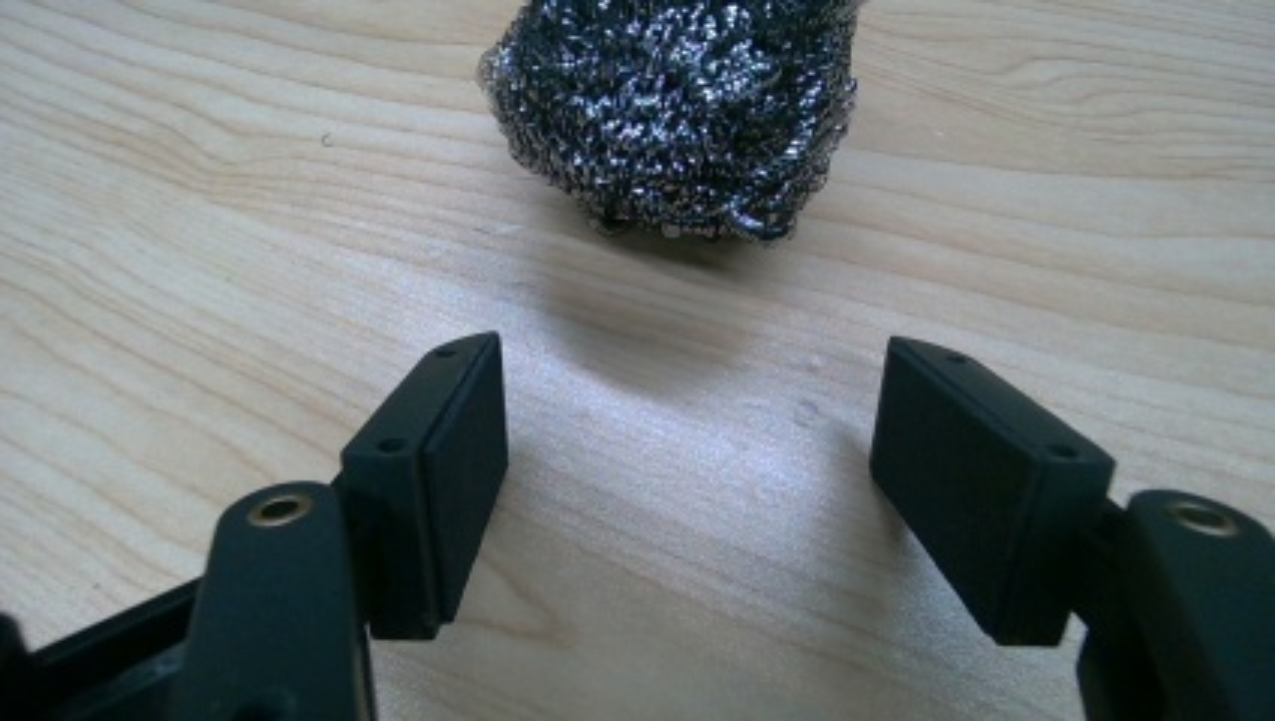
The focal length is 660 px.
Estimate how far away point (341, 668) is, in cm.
4.7
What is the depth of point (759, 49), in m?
0.07
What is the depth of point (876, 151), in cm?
14.1
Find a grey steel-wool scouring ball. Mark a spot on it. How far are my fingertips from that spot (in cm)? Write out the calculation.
Where the fingertips would meet: at (688, 398), depth ≈ 11.2 cm
Grey steel-wool scouring ball: at (675, 103), depth ≈ 7.5 cm
Forward = object depth - fingertip depth = 7.5 - 11.2 = -3.7 cm
Right of the fingertips ≈ -0.4 cm
Down from the fingertips ≈ -3.6 cm
Straight-line distance = sqrt(forward^2 + right^2 + down^2) = sqrt((-3.7)^2 + (-0.4)^2 + (-3.6)^2) = 5.2 cm
